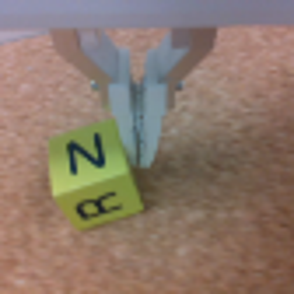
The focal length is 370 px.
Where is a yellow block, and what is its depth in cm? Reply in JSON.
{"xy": [92, 180], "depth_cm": 15.6}
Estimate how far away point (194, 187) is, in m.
0.188
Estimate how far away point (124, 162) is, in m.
0.157
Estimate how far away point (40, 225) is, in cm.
18.7
